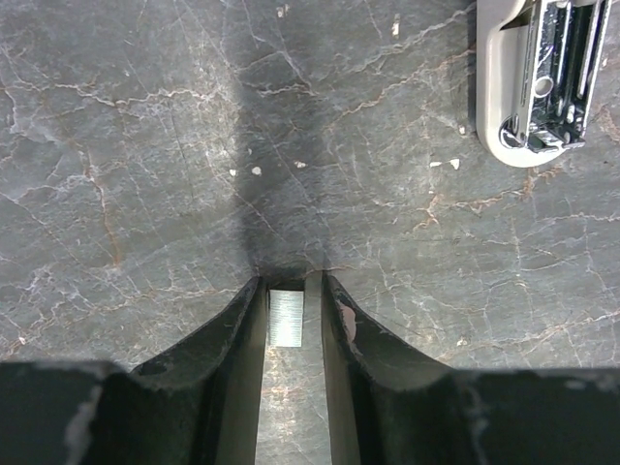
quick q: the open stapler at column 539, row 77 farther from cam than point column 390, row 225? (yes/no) no
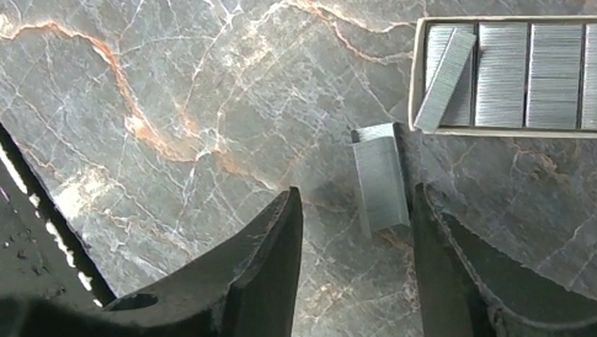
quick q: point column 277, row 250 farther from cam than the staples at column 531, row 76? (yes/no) no
